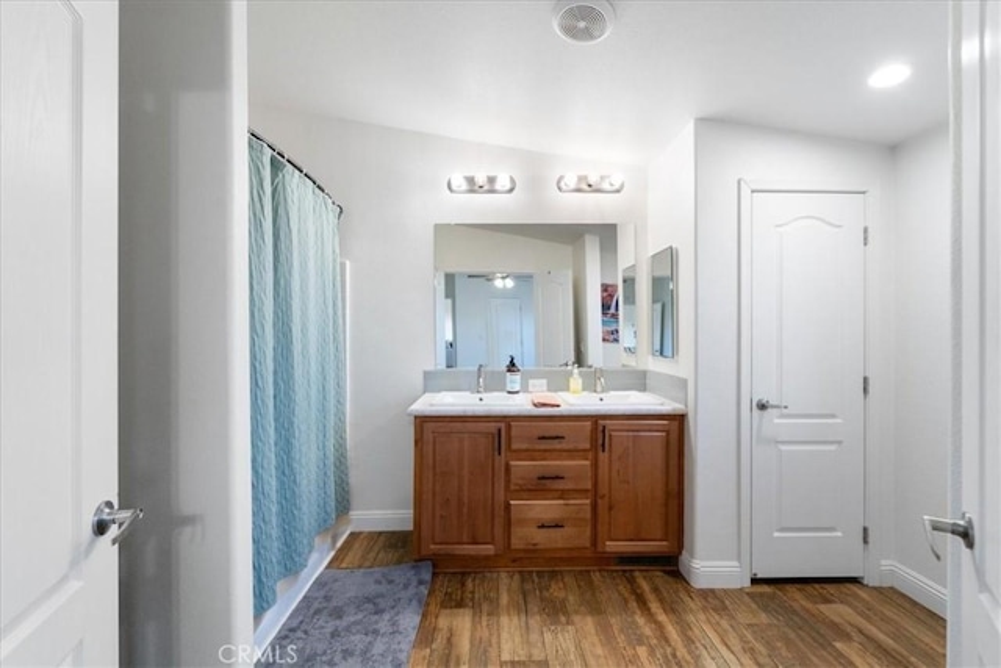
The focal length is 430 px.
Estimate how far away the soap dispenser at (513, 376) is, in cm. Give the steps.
Opposite edges: (513, 355), (513, 393)
Physical span ≈ 24.3 cm
Apparent span = 393 − 355 = 38 px
Distance from the camera = focal length × physical span / apparent span = 430 × 24.3 / 38 = 275.0 cm
